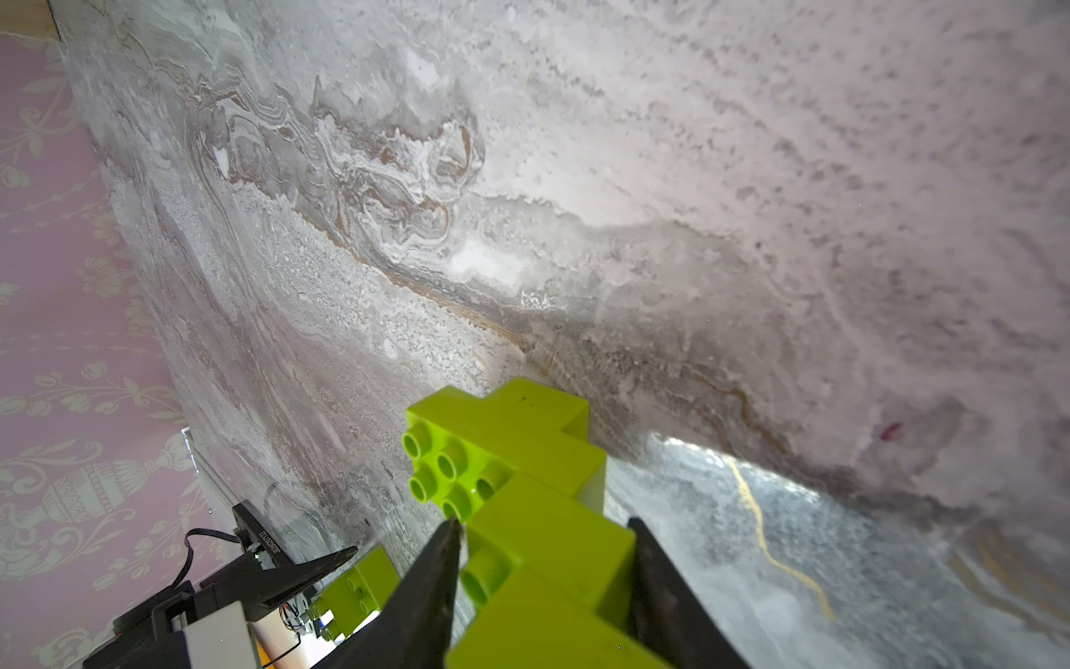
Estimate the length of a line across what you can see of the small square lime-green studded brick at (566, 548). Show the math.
Actual size: about 3.5 cm
Edge pixels: (466, 535), (633, 558)
Apparent size = sqrt((633 - 466)^2 + (558 - 535)^2) = 169 px
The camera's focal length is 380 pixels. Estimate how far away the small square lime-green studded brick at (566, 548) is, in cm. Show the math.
Depth = focal length * actual size / apparent size = 380 * 3.5 / 169 = 7.9 cm
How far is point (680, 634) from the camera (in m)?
0.064
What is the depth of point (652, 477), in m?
0.121
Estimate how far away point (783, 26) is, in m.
0.075
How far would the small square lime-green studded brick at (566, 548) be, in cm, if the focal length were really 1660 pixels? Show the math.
Depth = focal length * actual size / apparent size = 1660 * 3.5 / 169 = 34.4 cm
